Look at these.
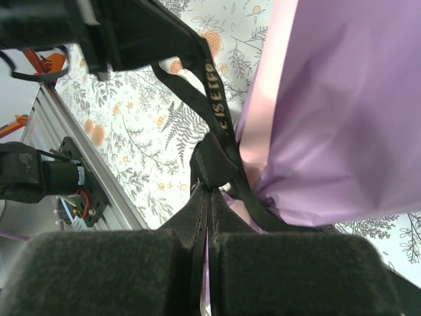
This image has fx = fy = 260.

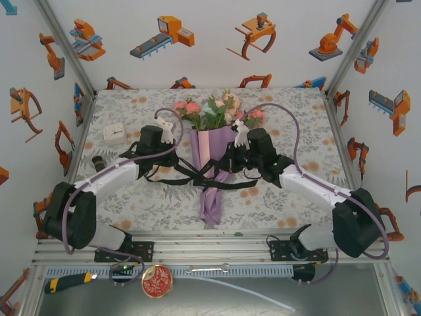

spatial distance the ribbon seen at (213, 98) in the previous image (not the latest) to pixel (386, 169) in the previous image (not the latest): 6.0 inches
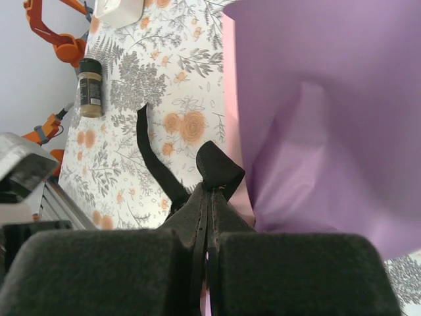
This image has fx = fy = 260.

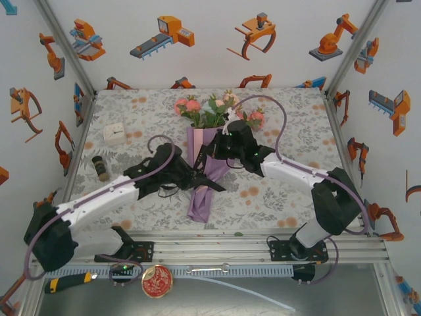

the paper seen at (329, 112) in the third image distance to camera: 8.8 inches
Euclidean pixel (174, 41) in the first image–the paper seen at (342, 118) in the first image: 6.4 inches
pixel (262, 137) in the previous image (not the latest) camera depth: 9.4 inches
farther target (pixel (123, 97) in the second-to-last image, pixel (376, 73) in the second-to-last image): Pixel (123, 97) in the second-to-last image
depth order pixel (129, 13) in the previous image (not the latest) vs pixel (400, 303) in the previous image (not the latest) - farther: Pixel (129, 13) in the previous image (not the latest)
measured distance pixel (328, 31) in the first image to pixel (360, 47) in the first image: 1.2 inches
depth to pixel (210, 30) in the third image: 13.4 inches
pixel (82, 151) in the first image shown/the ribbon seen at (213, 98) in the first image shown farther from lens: Pixel (82, 151) in the first image shown
